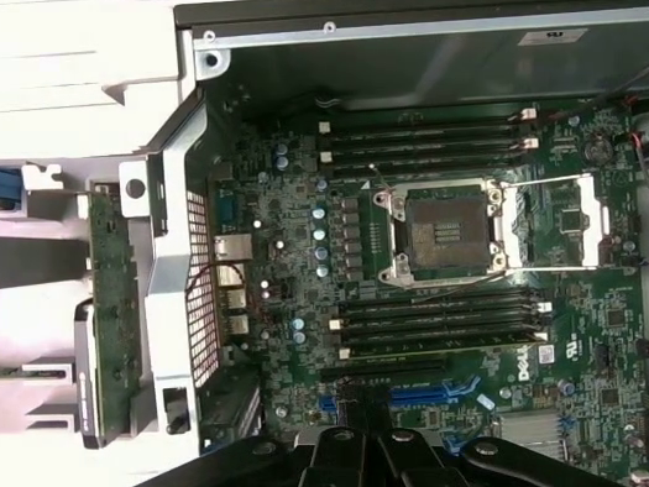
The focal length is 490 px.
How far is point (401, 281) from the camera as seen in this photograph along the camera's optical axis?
0.347 metres

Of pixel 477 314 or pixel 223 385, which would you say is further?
pixel 477 314

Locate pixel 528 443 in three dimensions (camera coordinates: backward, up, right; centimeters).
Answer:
(-34.6, -14.6, 14.9)

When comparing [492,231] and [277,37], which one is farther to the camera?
[492,231]

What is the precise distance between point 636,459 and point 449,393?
6.11 inches

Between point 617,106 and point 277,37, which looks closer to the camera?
point 277,37

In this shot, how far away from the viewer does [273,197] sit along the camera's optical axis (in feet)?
1.154

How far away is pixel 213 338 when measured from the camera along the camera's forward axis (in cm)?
30.6

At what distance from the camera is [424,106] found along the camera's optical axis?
1.149 ft

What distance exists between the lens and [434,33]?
20.4 cm

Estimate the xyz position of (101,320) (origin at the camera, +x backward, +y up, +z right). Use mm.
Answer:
(-294, -47, -134)

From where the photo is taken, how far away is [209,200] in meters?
0.326

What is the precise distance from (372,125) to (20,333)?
0.305 m

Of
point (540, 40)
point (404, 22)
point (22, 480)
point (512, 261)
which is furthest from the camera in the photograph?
point (22, 480)

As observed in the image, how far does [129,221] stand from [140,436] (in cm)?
16.4

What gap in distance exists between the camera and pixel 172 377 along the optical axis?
20.2 cm

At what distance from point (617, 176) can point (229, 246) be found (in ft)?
0.930

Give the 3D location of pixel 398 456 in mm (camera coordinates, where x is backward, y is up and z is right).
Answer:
(-101, -45, 16)

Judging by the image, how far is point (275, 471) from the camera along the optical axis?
96mm

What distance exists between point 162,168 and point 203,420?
127 millimetres

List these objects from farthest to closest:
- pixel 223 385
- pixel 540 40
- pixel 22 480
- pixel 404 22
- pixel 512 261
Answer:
pixel 22 480 > pixel 512 261 > pixel 223 385 > pixel 540 40 > pixel 404 22

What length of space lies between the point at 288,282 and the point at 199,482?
0.837ft

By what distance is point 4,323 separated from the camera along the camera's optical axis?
14.44 inches
